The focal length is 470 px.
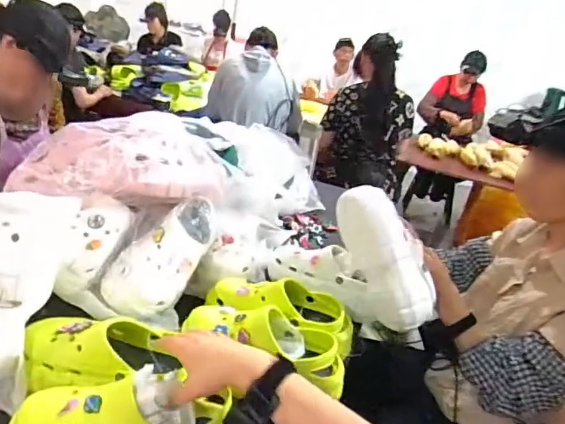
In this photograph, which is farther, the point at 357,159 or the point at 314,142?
the point at 357,159

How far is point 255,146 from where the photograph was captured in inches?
43.11

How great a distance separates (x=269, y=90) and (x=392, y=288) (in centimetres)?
164.1

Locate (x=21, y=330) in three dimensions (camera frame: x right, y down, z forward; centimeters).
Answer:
(-34.3, 15.5, 61.0)

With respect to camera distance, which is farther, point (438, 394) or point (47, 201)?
point (438, 394)

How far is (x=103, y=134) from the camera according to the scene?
2.627 ft

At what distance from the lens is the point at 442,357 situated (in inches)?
39.69

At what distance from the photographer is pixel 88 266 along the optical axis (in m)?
0.698

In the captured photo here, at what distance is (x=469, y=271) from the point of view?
3.584 feet

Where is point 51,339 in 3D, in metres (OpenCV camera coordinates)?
(-0.306, 0.169, 0.616)

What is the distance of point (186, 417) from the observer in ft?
1.774

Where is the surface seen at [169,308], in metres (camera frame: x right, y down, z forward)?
(-0.183, 0.157, 0.755)

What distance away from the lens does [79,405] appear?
0.517 metres

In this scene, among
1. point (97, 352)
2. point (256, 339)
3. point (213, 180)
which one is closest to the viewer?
point (97, 352)

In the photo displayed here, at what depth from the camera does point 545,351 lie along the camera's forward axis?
0.817 meters

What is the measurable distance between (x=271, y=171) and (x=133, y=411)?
0.689m

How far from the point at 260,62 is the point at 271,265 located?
1491mm

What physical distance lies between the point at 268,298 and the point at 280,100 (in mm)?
1631

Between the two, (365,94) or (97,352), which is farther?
(365,94)

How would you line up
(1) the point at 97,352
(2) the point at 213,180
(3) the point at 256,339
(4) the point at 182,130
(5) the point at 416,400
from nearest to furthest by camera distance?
(1) the point at 97,352, (3) the point at 256,339, (2) the point at 213,180, (4) the point at 182,130, (5) the point at 416,400

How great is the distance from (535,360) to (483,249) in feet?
1.054

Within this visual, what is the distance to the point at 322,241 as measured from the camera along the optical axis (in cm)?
118.2

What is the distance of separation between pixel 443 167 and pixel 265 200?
1.949 meters
